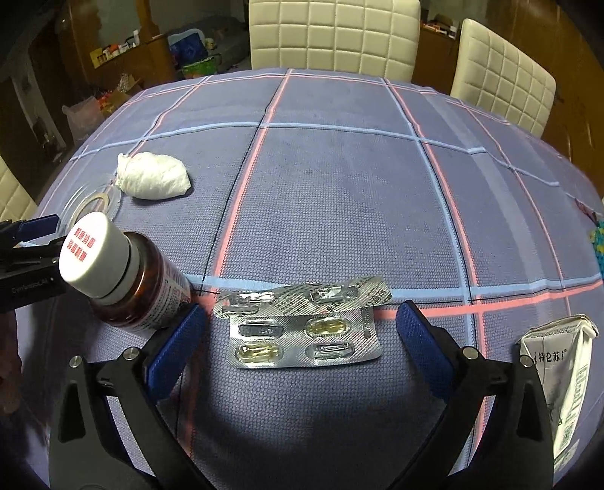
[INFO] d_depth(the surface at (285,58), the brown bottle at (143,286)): 353 mm.
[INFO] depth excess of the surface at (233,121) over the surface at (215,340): 107 mm.
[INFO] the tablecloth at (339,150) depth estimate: 182 mm.
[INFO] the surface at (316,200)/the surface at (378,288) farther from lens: The surface at (316,200).
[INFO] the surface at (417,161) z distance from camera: 179 mm.
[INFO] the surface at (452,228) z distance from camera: 142 mm.
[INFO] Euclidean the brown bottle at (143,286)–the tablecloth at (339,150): 171 mm.
